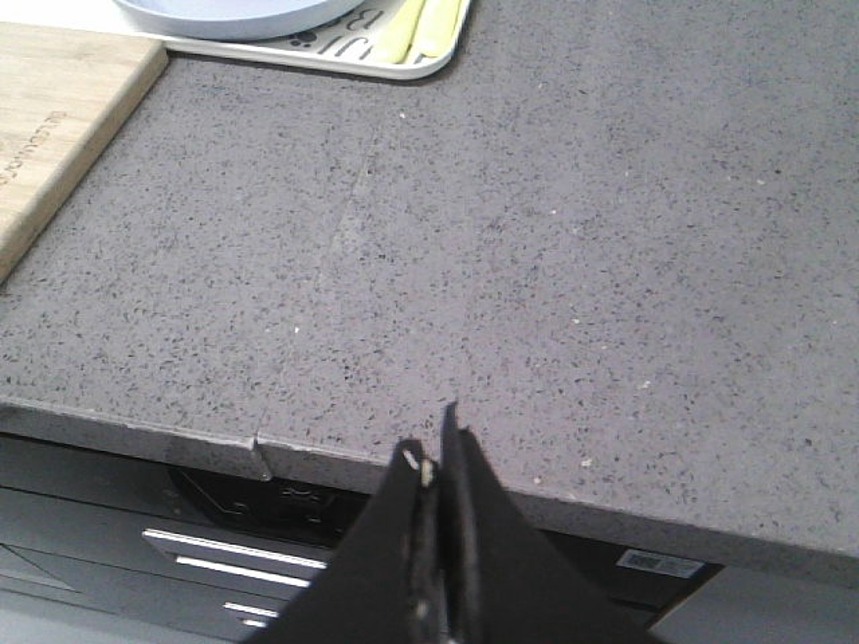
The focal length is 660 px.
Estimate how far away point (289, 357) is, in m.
0.308
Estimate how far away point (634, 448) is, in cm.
27.9
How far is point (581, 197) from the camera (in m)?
0.368
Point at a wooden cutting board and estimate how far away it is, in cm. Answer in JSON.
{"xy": [70, 83], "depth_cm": 41.7}
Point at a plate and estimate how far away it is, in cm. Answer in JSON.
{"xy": [195, 20], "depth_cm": 41.9}
